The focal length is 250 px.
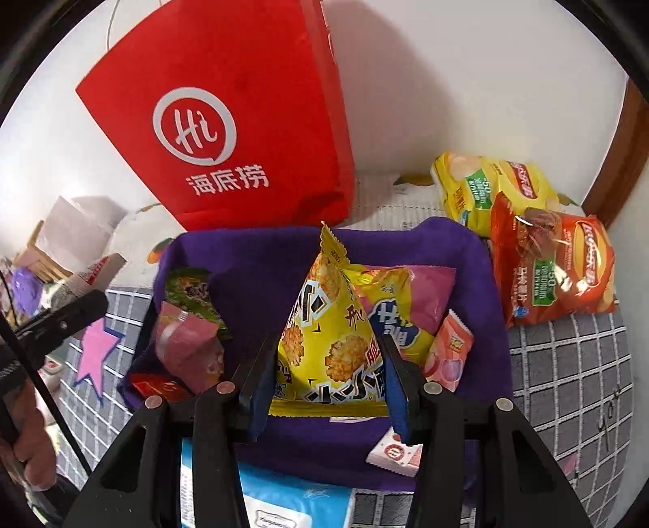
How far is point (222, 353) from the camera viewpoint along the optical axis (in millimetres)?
208

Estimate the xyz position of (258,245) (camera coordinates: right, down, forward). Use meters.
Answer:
(-0.073, -0.032, 0.247)

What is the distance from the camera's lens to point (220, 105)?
0.14 meters

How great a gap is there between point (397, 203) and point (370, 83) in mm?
149

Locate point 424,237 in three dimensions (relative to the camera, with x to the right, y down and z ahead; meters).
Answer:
(0.086, -0.035, 0.211)

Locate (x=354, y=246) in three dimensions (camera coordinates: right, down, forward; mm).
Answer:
(22, -27, 224)

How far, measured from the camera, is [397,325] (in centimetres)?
15.6

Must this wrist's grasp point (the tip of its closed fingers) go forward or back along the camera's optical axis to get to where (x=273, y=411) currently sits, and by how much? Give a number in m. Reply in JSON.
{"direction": "back", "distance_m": 0.031}

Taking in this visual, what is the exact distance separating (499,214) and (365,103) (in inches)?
7.59

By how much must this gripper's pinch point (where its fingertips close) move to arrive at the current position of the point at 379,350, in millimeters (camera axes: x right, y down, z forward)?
(20, -5, -29)

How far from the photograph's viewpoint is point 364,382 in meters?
0.09

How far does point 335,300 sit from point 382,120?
0.891 ft

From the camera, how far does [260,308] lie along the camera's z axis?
23.7cm

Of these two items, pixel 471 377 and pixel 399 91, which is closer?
pixel 471 377

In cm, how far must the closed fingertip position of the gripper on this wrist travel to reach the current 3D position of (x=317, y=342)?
4.7

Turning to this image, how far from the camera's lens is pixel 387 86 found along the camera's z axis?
217mm

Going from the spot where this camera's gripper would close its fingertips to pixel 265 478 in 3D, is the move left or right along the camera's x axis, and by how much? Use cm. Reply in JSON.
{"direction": "left", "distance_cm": 4.2}

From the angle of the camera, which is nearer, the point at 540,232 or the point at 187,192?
the point at 540,232

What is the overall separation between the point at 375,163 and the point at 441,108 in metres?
0.12

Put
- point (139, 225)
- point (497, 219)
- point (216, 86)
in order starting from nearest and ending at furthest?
point (216, 86), point (497, 219), point (139, 225)

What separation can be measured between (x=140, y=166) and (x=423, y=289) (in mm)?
305

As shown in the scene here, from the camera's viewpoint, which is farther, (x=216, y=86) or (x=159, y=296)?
(x=159, y=296)

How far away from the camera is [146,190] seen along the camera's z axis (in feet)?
1.20

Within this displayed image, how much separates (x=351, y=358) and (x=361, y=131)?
0.28 m

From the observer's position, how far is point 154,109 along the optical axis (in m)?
0.13

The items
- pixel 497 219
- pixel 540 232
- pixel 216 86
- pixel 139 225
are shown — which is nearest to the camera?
pixel 216 86

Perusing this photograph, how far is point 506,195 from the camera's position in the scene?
0.654 feet
